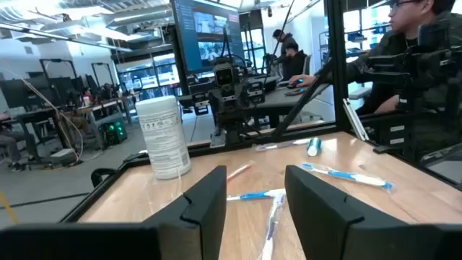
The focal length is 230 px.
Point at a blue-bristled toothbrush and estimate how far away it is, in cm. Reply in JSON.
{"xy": [376, 181], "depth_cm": 43.8}
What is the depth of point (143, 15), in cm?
519.4
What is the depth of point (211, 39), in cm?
137.8
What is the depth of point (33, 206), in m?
2.582
